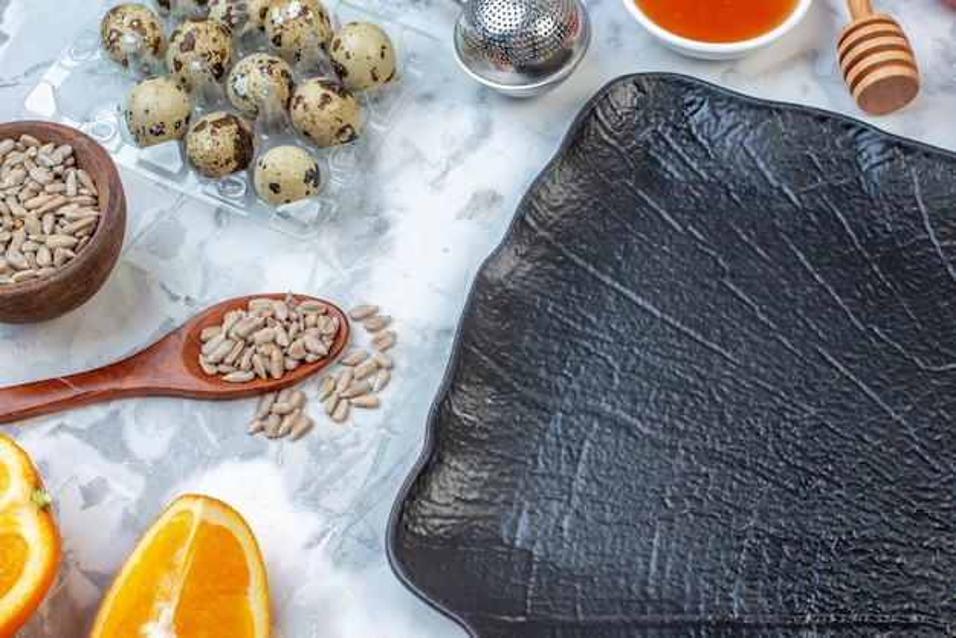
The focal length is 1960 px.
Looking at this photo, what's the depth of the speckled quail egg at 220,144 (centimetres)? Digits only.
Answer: 78
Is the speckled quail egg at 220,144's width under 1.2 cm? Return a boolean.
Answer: false
